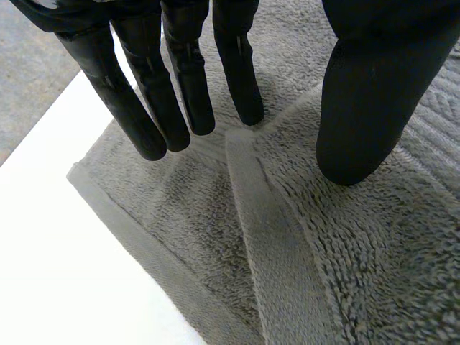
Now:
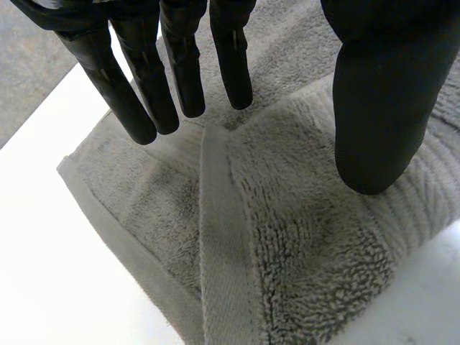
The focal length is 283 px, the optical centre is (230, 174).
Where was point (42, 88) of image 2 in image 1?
[57, 83]
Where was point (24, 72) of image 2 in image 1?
[39, 67]
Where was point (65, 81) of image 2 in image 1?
[80, 75]
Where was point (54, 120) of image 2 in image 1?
[72, 113]
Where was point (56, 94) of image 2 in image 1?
[72, 88]
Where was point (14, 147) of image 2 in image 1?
[31, 143]
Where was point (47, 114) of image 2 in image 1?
[63, 108]
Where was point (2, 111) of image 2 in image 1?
[18, 107]
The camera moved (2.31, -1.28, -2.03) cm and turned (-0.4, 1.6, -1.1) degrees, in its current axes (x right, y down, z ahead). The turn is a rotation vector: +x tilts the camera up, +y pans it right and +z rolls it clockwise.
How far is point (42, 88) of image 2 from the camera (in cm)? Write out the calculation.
Same point in image 1: (57, 83)
Lens distortion: small
Without the rotation = (57, 83) rotated by (0.4, -1.6, 1.1) degrees = (47, 76)
Shift in y = 76 - 88 = -12 px
Pixels from centre = 76 - 174 = -98 px
Depth = (focal length * move down - pixels from centre * move ahead) / shift = (283 * (-1.28) - (-98) * (-2.03)) / (-12) = (-362.24 - 198.94) / (-12) = -561.18 / (-12) = 46.8 cm
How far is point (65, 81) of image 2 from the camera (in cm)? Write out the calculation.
Same point in image 1: (80, 75)
Lens distortion: small
Without the rotation = (80, 75) rotated by (0.4, -1.6, 1.1) degrees = (71, 68)
Shift in y = 68 - 81 = -13 px
Pixels from centre = 68 - 174 = -106 px
Depth = (focal length * move down - pixels from centre * move ahead) / shift = (283 * (-1.28) - (-106) * (-2.03)) / (-13) = (-362.24 - 215.18) / (-13) = -577.42 / (-13) = 44.4 cm
